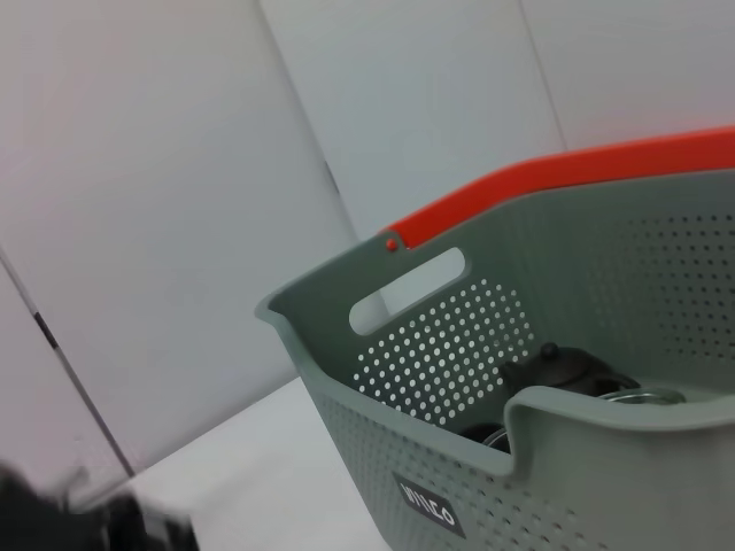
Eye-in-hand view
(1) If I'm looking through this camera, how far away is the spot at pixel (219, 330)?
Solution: about 0.862 meters
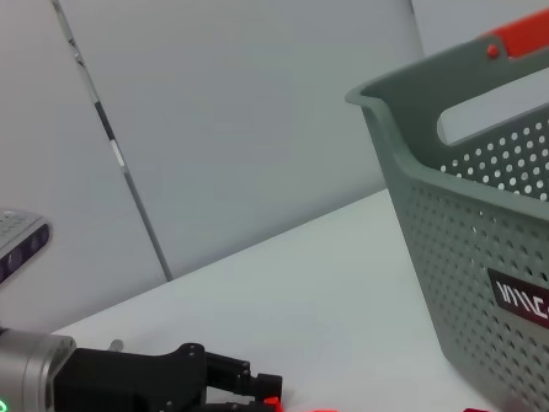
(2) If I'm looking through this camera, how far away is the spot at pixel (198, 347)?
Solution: about 0.538 meters
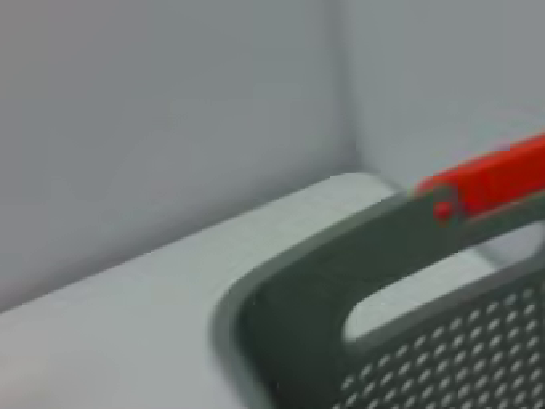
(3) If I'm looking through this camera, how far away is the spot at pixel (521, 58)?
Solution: about 0.602 meters
